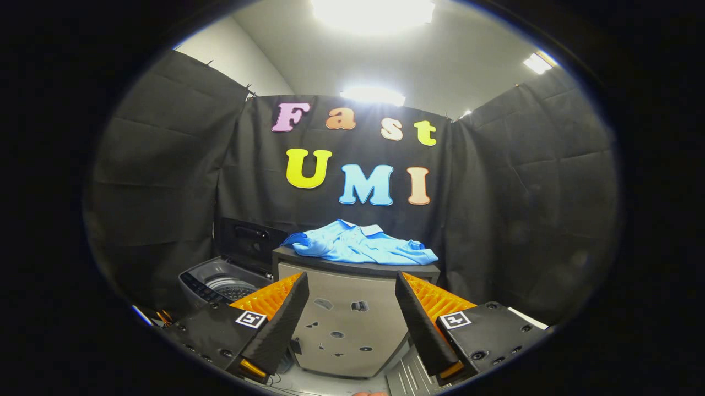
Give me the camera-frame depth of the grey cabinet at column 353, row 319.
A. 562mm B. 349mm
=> B
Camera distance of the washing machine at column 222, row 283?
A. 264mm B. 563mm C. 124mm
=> B
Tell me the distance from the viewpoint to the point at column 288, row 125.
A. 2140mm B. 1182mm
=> B
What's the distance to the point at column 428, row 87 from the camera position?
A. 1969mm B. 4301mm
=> A
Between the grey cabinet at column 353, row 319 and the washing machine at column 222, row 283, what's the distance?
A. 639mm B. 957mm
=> A
